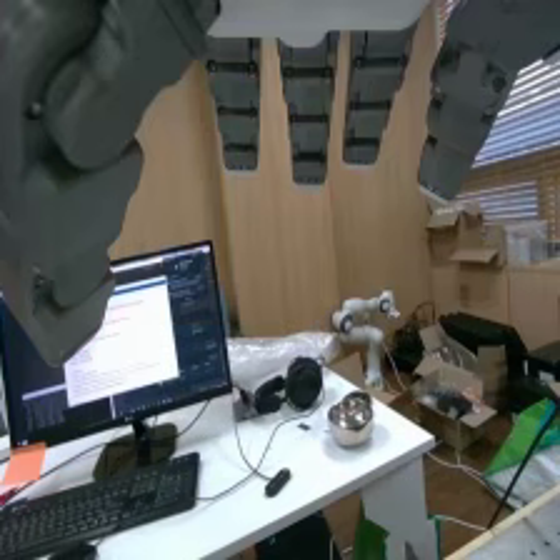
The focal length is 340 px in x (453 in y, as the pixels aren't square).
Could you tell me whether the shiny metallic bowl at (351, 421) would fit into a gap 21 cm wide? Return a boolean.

true

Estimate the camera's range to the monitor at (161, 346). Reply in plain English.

Roughly 91.9 cm.

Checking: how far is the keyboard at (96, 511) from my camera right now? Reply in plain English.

Estimated at 72.2 cm.

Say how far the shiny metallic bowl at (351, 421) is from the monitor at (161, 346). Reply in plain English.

Approximately 51.4 cm.

